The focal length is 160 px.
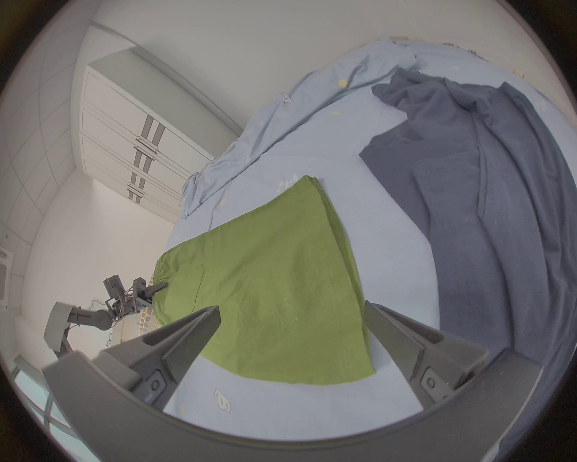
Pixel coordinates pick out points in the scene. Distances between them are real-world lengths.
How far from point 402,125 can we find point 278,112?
406 mm

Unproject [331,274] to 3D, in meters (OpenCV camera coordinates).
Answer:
(0.046, 0.045, 0.157)

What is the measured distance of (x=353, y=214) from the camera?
0.591ft

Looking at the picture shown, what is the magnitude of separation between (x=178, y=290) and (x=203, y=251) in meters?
0.120

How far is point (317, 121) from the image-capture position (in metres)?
0.358

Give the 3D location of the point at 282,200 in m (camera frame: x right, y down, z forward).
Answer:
(-0.010, -0.052, 0.261)

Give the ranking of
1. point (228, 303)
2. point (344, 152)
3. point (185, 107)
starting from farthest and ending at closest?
1. point (185, 107)
2. point (344, 152)
3. point (228, 303)

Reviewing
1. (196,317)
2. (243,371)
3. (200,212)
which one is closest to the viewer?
(196,317)

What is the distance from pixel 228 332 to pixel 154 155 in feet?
5.323

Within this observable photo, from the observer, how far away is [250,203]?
364mm

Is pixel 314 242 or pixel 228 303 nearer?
pixel 314 242

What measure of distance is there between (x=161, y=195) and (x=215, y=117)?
1093 mm

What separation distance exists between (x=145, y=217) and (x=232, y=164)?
7.834 feet

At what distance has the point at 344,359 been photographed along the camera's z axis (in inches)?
4.03

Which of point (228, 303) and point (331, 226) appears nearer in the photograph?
point (331, 226)

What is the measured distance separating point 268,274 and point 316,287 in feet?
0.229

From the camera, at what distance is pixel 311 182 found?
0.782 feet

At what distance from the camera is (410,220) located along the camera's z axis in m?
0.134

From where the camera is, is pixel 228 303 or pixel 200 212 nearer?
pixel 228 303

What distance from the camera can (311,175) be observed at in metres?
0.268

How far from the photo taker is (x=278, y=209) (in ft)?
0.846

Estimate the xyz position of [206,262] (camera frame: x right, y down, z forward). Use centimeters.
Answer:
(-18.1, 7.0, 31.7)

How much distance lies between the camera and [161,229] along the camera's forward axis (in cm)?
210.4
